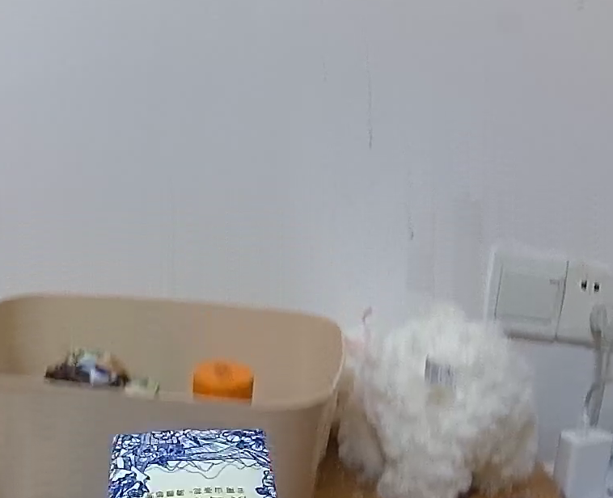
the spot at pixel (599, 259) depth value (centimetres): 60.1
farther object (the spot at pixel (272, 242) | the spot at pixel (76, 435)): spot at pixel (272, 242)
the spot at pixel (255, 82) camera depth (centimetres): 56.6
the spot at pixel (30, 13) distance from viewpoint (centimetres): 54.5
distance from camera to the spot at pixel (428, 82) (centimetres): 57.2
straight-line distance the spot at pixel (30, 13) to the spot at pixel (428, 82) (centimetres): 39.6
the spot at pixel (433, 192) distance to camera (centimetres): 58.7
